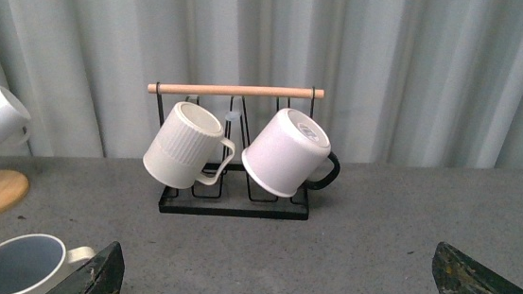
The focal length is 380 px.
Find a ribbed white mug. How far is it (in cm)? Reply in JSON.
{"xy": [192, 133], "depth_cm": 48.2}
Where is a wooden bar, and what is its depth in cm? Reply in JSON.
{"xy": [166, 89], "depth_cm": 54.8}
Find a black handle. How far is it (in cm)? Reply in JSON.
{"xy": [311, 185], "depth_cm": 53.9}
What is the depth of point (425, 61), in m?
0.638
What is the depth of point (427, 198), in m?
0.606
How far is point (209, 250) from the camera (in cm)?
50.3
